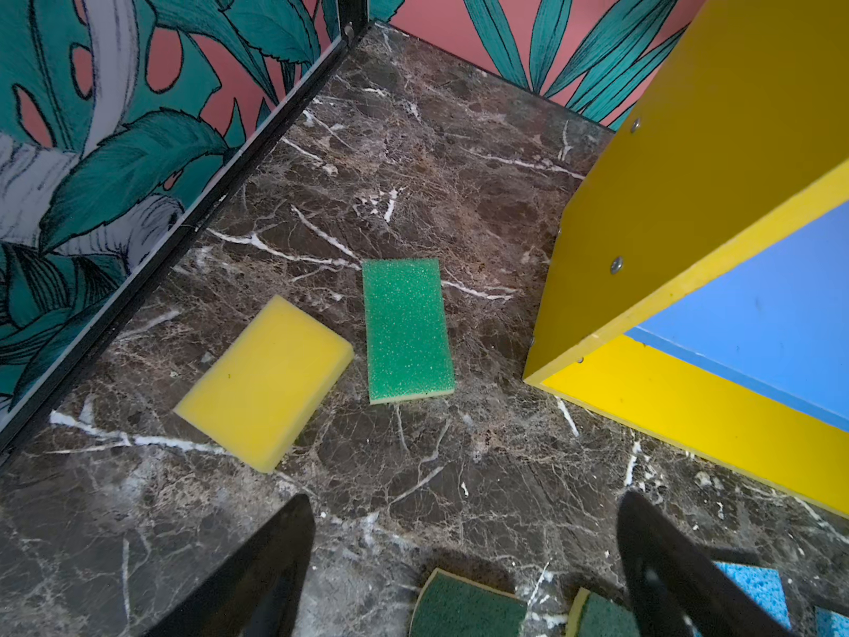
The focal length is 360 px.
If I push the yellow sponge seen at (251, 403) from its left side, will it move toward the centre or away from the centre of the photo?
[1] away from the centre
[2] toward the centre
2
Would the centre of the photo get closer to the yellow sponge seen at (251, 403) if the yellow sponge seen at (251, 403) were nudged slightly leftward?
[1] no
[2] yes
1
